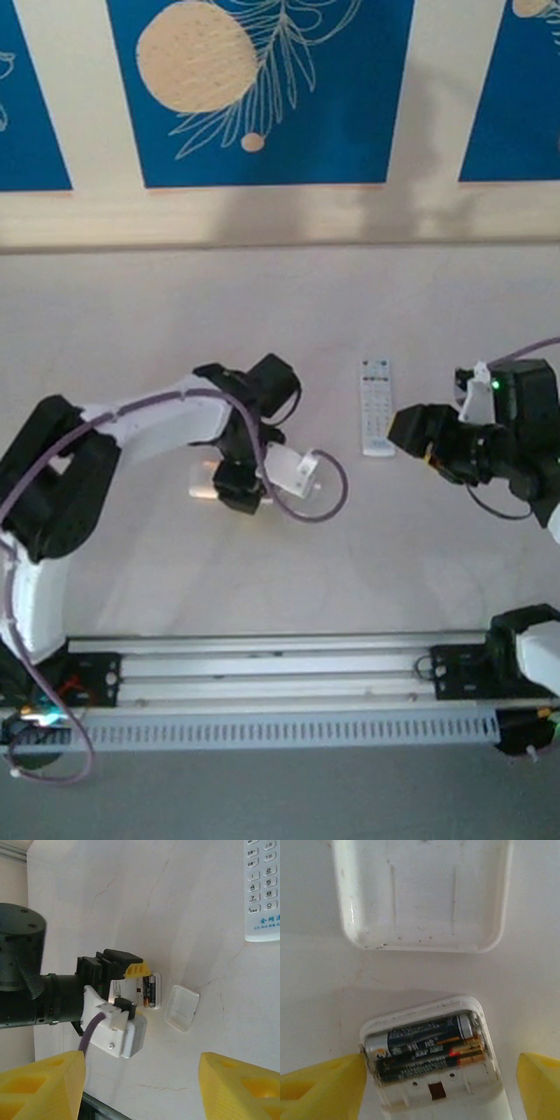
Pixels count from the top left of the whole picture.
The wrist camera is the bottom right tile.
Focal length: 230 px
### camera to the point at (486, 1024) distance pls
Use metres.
0.09

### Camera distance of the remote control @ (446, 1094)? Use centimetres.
9

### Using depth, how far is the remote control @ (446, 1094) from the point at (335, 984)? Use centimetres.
6

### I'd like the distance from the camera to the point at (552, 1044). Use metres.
0.09

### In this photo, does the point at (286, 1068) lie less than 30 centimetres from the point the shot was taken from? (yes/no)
yes

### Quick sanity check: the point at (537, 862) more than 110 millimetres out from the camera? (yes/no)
no

